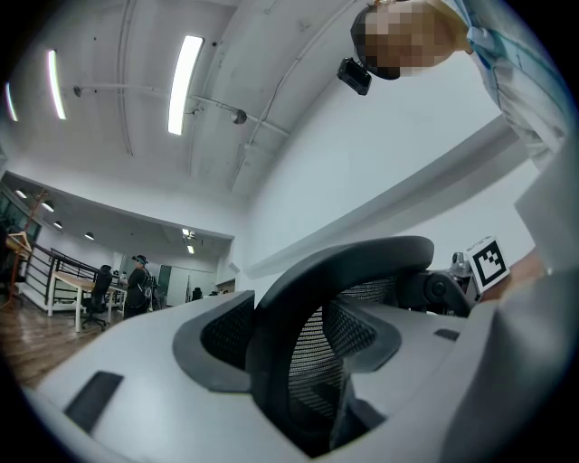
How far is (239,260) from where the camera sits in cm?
230.1

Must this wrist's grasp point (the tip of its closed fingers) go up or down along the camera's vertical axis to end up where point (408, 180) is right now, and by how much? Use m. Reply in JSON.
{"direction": "up", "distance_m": 0.264}

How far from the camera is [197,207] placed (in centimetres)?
231.8

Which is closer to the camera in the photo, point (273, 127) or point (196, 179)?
point (273, 127)

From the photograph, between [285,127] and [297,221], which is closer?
[297,221]

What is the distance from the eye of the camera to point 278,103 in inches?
54.35

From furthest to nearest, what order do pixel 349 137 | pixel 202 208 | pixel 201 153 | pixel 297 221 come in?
1. pixel 202 208
2. pixel 201 153
3. pixel 297 221
4. pixel 349 137

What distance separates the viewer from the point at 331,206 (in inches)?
31.66

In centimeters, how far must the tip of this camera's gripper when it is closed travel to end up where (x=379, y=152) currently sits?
80.3

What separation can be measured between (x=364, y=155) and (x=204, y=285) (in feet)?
24.082

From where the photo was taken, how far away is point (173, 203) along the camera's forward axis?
2072 millimetres

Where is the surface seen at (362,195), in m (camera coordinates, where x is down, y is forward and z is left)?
(-0.169, 0.636, -0.368)

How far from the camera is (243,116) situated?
1290 mm

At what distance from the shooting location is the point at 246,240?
7.640 feet

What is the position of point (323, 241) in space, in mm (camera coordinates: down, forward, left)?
(97, 1001, -252)

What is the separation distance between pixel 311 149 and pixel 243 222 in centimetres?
204.4

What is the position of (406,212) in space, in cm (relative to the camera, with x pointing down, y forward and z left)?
(-8.5, 56.2, -58.8)

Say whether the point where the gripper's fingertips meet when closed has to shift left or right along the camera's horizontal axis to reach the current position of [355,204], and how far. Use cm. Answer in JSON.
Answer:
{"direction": "right", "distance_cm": 33.2}

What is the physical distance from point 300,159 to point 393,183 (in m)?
1.000

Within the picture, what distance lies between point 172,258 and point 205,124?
6.143 metres

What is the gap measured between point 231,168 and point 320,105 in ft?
6.498

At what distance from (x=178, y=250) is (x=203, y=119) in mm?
6100

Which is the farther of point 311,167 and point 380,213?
point 311,167

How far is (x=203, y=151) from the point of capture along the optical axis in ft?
6.559

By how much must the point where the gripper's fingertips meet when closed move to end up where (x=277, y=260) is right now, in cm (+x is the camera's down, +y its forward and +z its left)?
(31.5, 143.5, 15.1)

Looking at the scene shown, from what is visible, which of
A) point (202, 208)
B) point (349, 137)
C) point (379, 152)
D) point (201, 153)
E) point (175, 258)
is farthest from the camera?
point (175, 258)

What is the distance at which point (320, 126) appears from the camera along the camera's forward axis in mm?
1124
